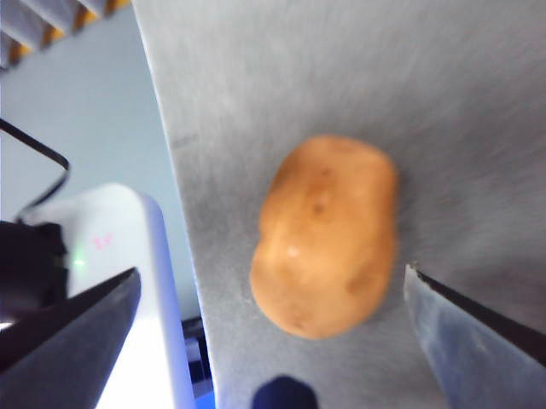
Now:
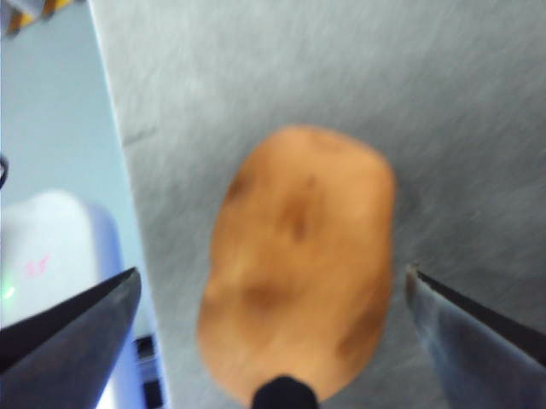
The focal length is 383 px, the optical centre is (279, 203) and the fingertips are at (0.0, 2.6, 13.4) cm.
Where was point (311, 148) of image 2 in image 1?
[330, 150]
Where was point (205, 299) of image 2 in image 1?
[254, 258]
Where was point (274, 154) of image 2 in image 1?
[303, 156]
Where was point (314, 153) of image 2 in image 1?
[331, 153]
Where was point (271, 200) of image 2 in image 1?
[299, 187]
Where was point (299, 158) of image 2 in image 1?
[321, 157]
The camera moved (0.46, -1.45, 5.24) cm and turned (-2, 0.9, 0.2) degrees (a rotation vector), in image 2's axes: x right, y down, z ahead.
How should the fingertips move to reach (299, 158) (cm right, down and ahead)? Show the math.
In image 1: (321, 157)
Lens distortion: too large to triangulate
Depth ≈ 11.7 cm
Right of the camera = (x - centre x) · depth / focal length = (299 - 279) · 11.7 / 383 = 0.6 cm
Down from the camera = (y - centre y) · depth / focal length = (158 - 203) · 11.7 / 383 = -1.4 cm
From the fingertips = (right, down, depth) - fingertips = (0.6, -1.4, 11.7) - (0.0, 2.6, 13.4) = (0.6, -4.0, -1.7) cm
Would the fingertips close on that exact spot? no
